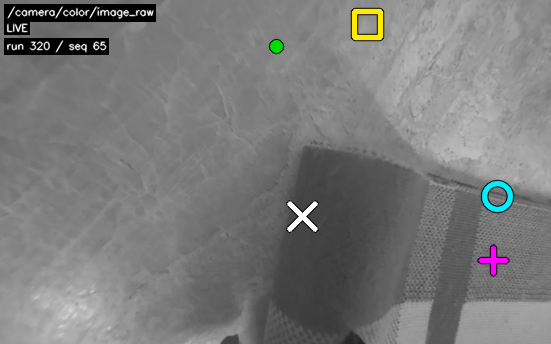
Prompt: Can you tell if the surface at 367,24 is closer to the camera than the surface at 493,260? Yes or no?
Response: yes

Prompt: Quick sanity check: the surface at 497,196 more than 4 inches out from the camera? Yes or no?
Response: yes

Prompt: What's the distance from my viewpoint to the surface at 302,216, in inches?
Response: 3.8 inches

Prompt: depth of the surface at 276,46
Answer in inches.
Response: 3.9 inches

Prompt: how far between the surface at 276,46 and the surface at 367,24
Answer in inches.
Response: 1.6 inches

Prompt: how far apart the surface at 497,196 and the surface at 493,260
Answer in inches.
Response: 1.4 inches

